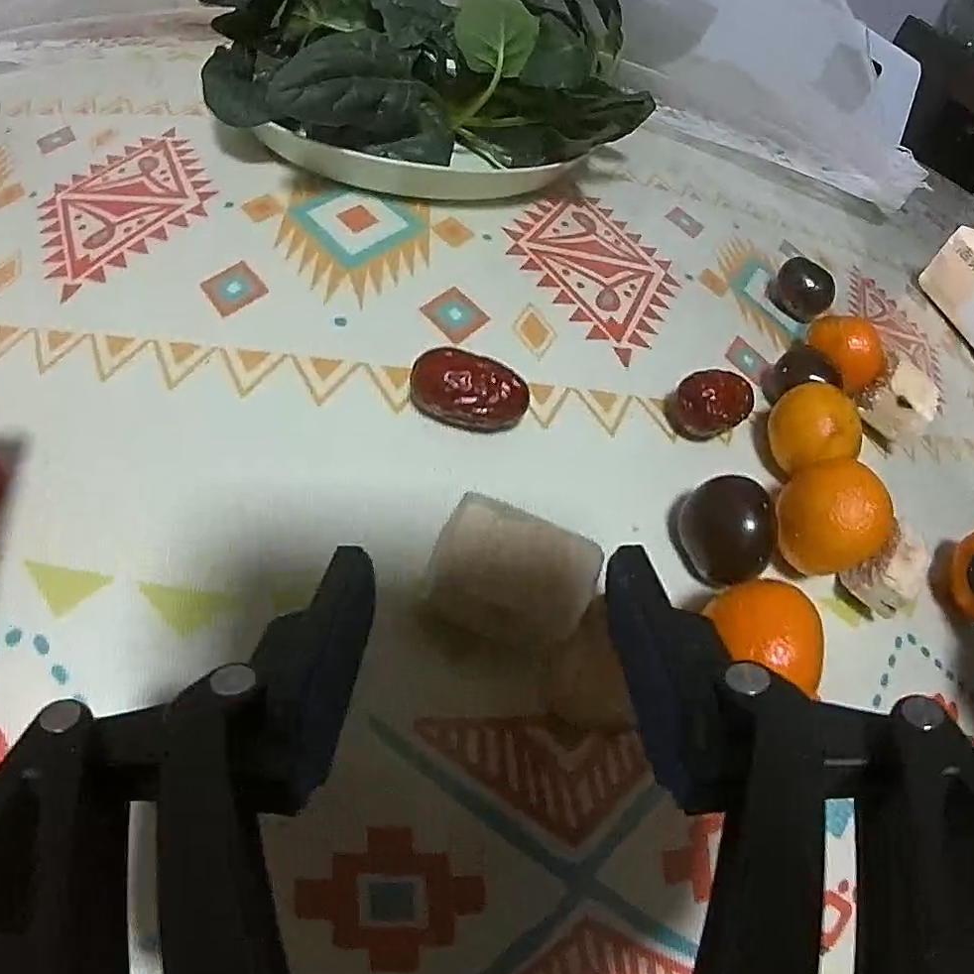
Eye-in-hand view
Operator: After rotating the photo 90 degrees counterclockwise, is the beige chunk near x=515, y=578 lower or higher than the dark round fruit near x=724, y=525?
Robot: lower
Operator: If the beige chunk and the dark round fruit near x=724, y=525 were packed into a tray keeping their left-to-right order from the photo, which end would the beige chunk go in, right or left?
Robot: left
